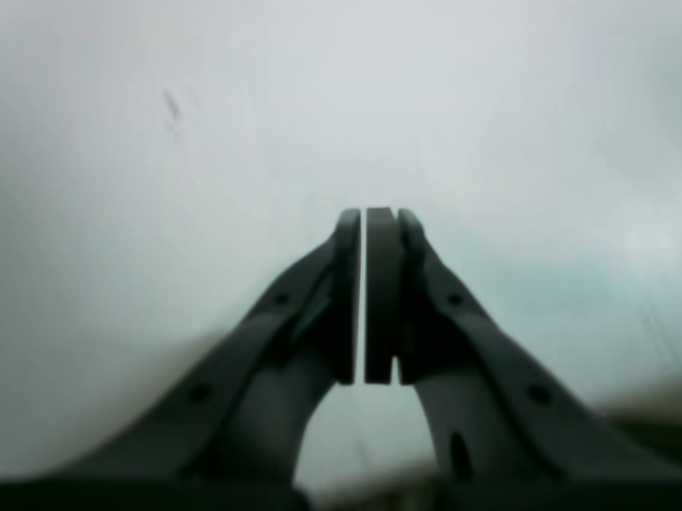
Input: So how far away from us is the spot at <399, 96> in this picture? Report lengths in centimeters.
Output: 18.6 centimeters
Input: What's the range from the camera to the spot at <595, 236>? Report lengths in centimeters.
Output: 15.7 centimeters
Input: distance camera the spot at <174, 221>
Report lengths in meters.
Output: 0.182 meters
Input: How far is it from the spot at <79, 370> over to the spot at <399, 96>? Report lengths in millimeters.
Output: 176 millimeters
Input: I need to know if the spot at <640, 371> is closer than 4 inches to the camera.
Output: no
